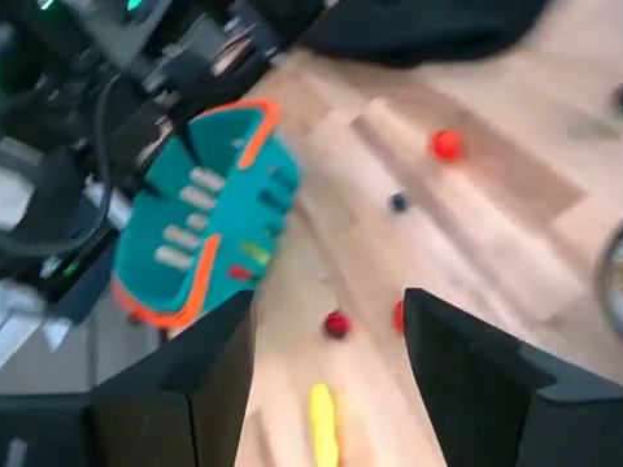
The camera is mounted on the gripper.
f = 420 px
Judging by eye, the spot at pixel (527, 363) is 6.7 cm from the camera.
From the viewpoint of this photo, the spot at pixel (443, 318) is 8.6 cm away.
Between the spot at pixel (136, 352) and the spot at pixel (591, 300), the more distant from the lens is the spot at pixel (136, 352).
The camera is separated from the spot at pixel (152, 420) by 4.7 cm.
